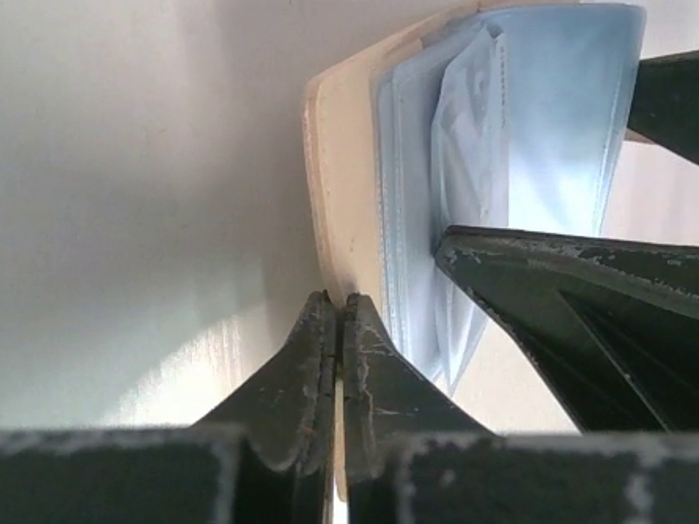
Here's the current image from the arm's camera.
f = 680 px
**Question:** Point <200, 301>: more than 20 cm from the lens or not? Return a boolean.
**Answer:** false

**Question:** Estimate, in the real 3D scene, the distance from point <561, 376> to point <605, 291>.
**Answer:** approx. 3.1 cm

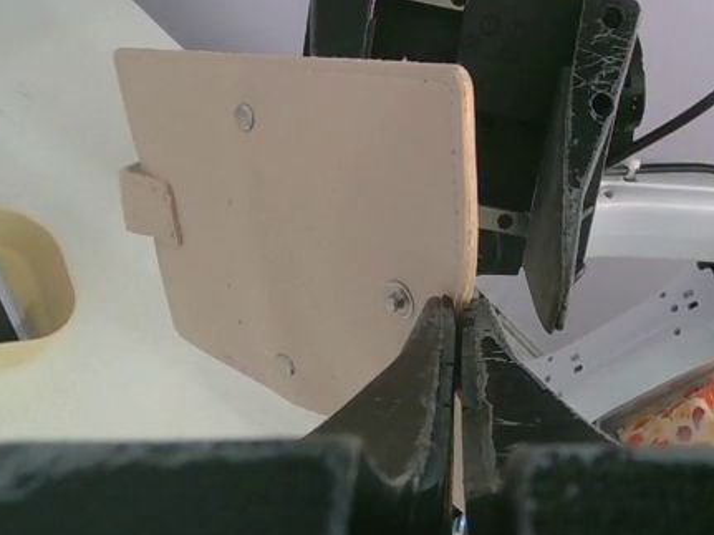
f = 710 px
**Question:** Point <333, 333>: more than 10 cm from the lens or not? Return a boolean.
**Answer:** true

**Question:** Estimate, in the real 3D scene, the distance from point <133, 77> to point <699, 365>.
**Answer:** approx. 43.4 cm

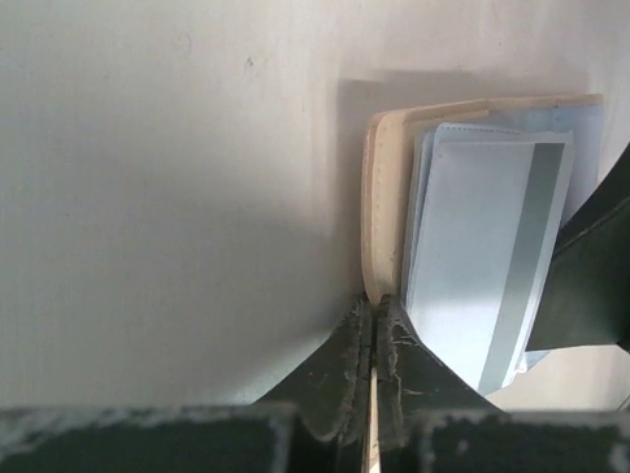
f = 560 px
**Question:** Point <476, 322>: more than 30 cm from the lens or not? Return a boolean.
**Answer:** false

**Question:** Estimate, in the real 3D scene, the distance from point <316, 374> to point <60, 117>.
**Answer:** approx. 5.7 cm

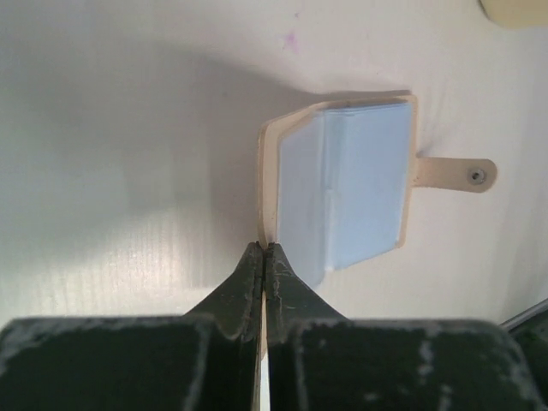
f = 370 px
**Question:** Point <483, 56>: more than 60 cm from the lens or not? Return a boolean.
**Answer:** false

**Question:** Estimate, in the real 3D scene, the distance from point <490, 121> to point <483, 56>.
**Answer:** approx. 5.2 cm

